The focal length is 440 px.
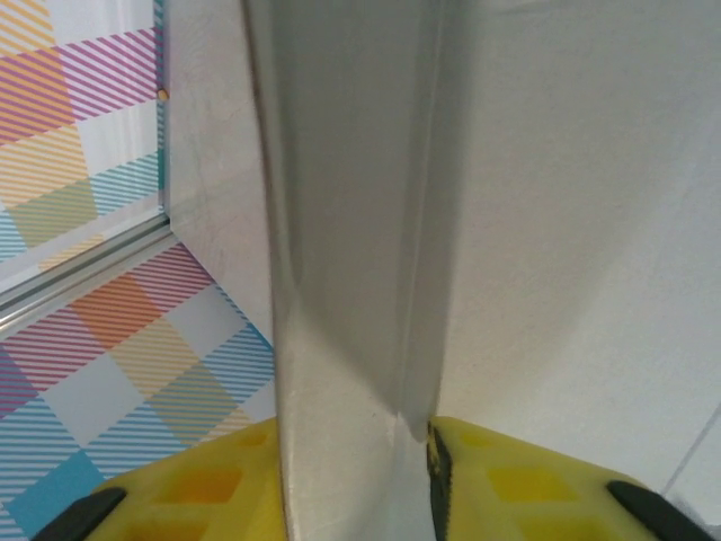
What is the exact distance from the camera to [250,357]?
0.663 meters

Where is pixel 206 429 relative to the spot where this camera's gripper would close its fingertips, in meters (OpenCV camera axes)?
(-0.203, 0.180, 0.507)

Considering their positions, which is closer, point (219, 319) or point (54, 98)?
point (54, 98)

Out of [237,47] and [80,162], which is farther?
[80,162]

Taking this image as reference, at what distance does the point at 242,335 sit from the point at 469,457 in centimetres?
63.5

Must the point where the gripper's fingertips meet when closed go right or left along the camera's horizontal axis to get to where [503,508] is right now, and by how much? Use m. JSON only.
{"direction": "right", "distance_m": 0.018}

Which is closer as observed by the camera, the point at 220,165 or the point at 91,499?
the point at 91,499

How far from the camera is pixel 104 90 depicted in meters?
0.429

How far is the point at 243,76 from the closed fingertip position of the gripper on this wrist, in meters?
0.328

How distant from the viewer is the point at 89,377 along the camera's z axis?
57.8 cm

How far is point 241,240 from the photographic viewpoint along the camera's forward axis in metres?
0.508

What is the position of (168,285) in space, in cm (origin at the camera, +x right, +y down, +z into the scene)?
(-28.3, 2.1, 66.8)

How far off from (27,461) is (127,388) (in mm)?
128

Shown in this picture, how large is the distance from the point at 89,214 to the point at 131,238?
97 mm

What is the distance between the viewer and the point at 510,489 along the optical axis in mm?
71

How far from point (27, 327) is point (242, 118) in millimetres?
440

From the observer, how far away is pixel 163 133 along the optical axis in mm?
533

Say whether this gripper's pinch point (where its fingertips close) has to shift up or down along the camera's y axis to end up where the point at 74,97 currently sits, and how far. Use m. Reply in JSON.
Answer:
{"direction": "up", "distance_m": 0.200}

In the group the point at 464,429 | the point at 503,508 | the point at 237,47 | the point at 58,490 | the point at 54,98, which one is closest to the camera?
the point at 503,508

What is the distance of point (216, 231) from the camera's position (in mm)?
541

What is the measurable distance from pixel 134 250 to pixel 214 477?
0.667 m

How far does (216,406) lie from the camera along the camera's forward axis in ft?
2.024

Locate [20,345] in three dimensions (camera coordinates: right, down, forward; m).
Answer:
(-0.431, 0.095, 0.566)

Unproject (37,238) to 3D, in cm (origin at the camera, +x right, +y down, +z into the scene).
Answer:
(-38.1, -4.1, 52.7)

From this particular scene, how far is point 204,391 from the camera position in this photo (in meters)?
0.621

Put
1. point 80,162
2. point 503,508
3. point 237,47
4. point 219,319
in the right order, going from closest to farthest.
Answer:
point 503,508, point 237,47, point 80,162, point 219,319

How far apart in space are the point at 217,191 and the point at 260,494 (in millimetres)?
456
